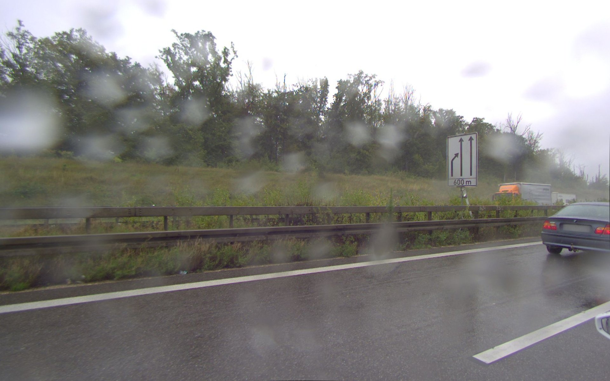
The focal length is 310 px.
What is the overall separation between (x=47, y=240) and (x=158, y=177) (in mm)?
28497

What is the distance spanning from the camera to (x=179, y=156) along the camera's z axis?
44167 millimetres

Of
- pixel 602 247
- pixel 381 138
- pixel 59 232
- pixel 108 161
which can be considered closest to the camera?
pixel 59 232

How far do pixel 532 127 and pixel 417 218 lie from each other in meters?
5.08

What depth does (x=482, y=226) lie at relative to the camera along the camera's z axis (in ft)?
39.2

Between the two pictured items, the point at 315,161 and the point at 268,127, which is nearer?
the point at 315,161

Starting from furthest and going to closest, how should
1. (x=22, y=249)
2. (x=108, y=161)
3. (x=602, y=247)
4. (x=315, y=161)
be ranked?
(x=315, y=161) > (x=108, y=161) > (x=602, y=247) > (x=22, y=249)

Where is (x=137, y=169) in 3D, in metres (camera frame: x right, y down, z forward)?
(-17.65, -2.30, 32.42)

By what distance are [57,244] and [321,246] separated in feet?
16.7

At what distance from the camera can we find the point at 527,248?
26.1 ft

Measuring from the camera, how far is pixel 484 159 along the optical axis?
11974 mm

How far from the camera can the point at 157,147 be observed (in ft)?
144

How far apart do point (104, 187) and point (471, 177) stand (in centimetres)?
2860

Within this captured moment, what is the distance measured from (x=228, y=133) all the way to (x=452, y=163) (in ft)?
177

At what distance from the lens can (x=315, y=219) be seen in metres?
7.91

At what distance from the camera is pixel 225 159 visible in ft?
139

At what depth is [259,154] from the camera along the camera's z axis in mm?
63329

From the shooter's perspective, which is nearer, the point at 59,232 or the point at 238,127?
the point at 59,232

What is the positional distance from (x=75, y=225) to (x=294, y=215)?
470cm

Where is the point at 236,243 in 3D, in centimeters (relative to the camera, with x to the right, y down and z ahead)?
(-155, 108, 685)

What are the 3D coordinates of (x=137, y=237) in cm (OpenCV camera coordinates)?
(-318, 81, 585)

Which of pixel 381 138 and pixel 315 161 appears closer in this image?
pixel 315 161

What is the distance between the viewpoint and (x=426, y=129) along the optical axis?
12.9m
